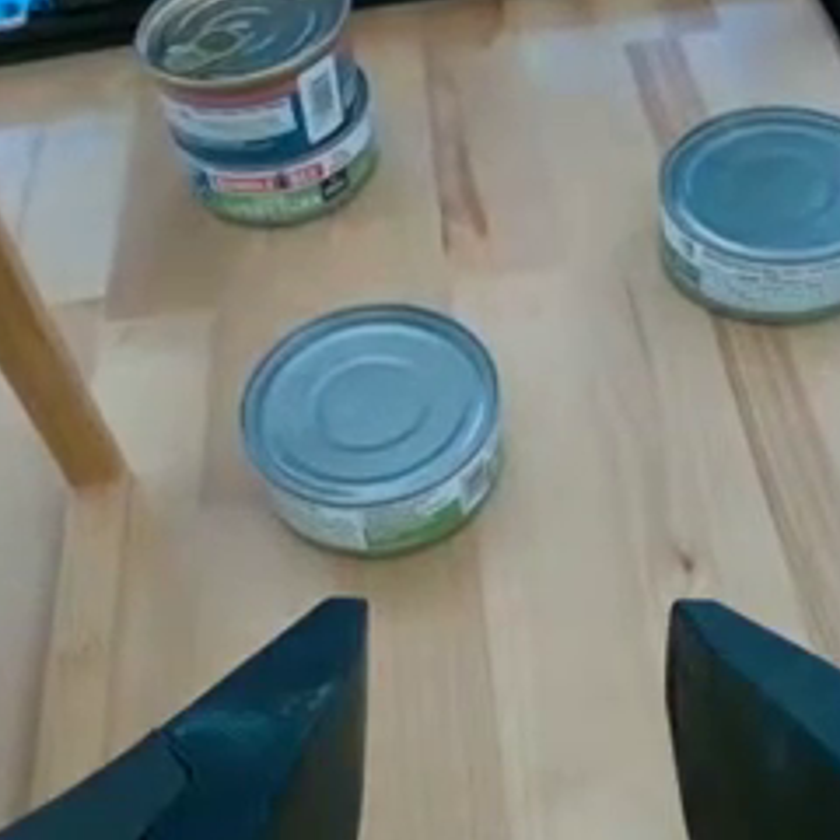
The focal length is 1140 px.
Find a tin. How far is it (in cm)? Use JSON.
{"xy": [372, 390], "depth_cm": 37.4}
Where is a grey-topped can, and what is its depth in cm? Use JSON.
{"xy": [239, 36], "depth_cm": 43.8}
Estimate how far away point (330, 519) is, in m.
0.356
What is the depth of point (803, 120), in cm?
42.7
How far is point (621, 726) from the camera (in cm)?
32.6
